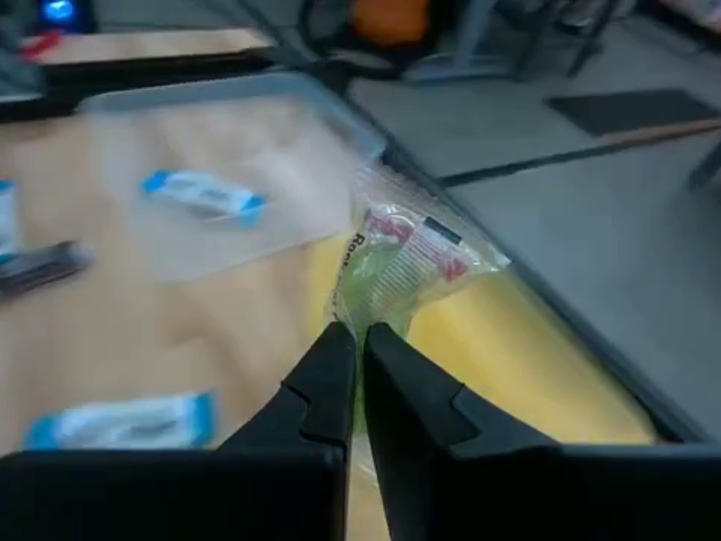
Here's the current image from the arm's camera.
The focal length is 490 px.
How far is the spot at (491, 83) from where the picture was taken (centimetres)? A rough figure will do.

292 cm

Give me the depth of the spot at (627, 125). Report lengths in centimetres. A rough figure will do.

285 cm

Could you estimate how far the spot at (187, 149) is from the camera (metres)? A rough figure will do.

0.45 m

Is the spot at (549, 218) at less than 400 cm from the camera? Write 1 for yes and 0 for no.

1

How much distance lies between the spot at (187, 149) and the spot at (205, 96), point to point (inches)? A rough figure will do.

4 in

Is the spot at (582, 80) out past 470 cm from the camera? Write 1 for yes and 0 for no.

0

